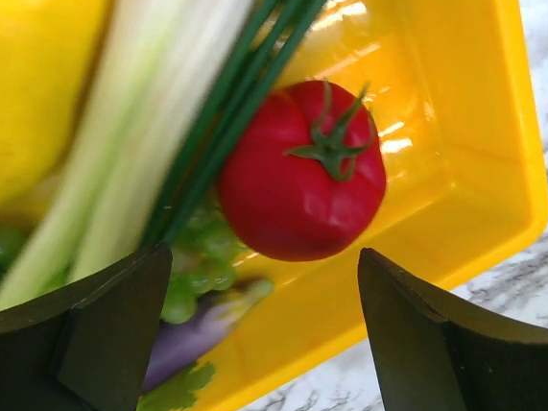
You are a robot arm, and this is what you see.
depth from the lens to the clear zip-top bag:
can't see any clear zip-top bag
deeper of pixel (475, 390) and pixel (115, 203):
pixel (115, 203)
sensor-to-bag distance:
no bag in this image
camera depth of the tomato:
14.6 cm
